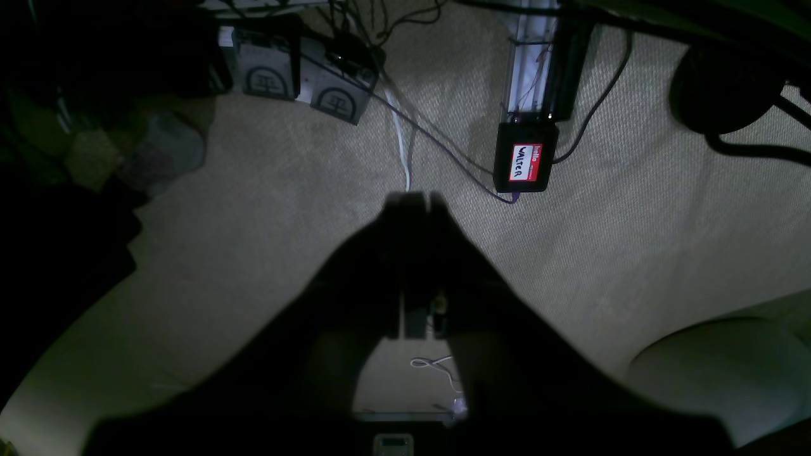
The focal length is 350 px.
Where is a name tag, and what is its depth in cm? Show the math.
Pixel: (526, 158)
Edge pixels: (522, 181), (528, 144)
Size in the image = sqrt((528 - 522)^2 + (181 - 144)^2) = 37 px
Physical size ≈ 6.8 cm
Distance = focal length * physical size / size in the image = 350 * 6.8 / 37 = 64.3 cm
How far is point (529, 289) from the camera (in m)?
0.927
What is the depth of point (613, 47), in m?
0.563
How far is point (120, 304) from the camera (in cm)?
96.6
